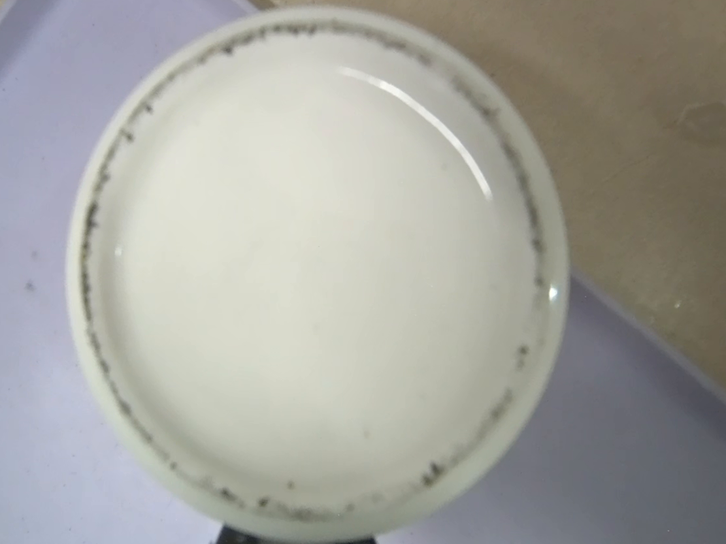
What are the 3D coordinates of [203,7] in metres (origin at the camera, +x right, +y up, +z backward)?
(-0.056, 0.086, -0.146)

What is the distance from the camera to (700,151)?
160 millimetres

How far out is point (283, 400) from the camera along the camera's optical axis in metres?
0.067

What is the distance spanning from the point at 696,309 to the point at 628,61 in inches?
3.06

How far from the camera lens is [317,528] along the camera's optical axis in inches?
2.52

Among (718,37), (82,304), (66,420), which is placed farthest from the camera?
(718,37)

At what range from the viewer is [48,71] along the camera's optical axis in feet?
0.469

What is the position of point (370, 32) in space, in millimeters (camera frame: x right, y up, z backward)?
(1, 34, -68)

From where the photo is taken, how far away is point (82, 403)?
0.459 feet

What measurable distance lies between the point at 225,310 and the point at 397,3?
0.132 m

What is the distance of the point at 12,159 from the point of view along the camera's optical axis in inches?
5.55

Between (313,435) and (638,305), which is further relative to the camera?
(638,305)

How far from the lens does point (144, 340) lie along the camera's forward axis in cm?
6.5

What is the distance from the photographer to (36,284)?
140 millimetres

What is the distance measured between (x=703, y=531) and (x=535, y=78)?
0.142 meters

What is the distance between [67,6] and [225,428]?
0.161 meters

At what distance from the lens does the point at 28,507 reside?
5.40 inches

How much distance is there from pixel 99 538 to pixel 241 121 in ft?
0.482

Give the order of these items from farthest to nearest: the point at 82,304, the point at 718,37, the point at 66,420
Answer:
1. the point at 718,37
2. the point at 66,420
3. the point at 82,304

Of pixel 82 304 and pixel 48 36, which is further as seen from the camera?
pixel 48 36

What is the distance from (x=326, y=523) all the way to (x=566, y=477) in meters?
0.112

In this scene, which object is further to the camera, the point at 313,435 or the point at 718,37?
the point at 718,37

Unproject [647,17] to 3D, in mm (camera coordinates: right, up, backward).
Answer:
(91, 78, -161)
